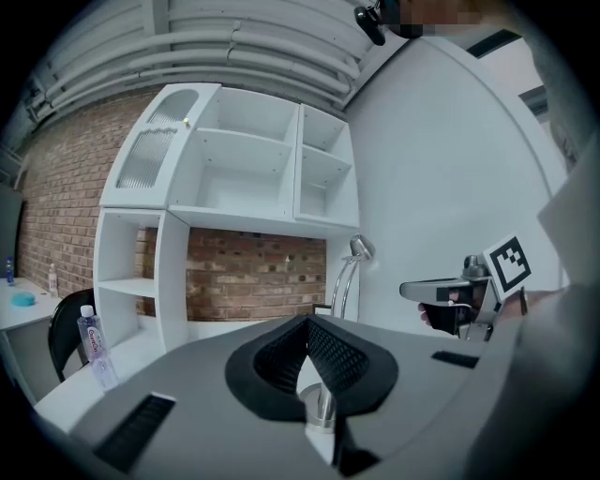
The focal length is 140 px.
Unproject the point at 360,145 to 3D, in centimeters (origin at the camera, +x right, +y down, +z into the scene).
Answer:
(47.6, -78.6, 98.3)

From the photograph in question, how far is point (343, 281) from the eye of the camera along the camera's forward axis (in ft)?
2.079

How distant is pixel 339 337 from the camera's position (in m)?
0.069

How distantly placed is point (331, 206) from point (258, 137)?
1.588 feet

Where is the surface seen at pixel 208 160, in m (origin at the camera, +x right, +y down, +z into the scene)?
(-0.441, -0.382, 0.544)

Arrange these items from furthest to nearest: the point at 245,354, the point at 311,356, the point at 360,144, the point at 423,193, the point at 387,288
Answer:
the point at 360,144, the point at 387,288, the point at 423,193, the point at 311,356, the point at 245,354

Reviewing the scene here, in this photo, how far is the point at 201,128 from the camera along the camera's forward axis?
372 mm

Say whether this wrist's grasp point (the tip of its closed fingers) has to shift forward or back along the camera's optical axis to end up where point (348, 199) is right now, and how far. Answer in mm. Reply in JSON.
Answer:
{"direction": "forward", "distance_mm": 513}

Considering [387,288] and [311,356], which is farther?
[387,288]

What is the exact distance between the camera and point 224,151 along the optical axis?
1.645ft

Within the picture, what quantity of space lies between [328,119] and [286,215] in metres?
0.614

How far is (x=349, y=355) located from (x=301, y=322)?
43mm

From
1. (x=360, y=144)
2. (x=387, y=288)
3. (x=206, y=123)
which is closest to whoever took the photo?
(x=206, y=123)

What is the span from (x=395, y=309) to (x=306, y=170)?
2.919 feet

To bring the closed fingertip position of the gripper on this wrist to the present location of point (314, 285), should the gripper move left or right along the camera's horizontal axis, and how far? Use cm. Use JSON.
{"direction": "right", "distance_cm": 6.4}

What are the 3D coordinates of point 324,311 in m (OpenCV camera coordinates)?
(0.113, 0.353, 0.663)

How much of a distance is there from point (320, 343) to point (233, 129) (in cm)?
98.5

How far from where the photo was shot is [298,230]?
1.940ft

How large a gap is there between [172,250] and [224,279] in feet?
0.981

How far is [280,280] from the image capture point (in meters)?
0.729

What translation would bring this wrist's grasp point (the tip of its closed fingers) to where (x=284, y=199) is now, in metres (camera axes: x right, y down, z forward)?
(-0.080, -0.225, 0.449)

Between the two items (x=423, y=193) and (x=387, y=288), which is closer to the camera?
(x=423, y=193)

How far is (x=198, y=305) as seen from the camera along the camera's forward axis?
55.5 centimetres

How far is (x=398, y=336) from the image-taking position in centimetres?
6.3

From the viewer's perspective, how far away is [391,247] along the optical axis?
74.0 cm

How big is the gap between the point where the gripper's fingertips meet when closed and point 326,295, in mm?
693

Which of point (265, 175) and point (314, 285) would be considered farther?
point (314, 285)
